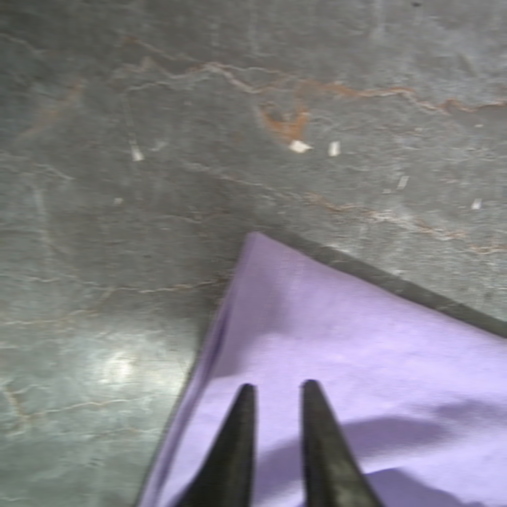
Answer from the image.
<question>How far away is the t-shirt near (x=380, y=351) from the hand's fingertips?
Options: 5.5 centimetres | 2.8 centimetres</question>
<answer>5.5 centimetres</answer>
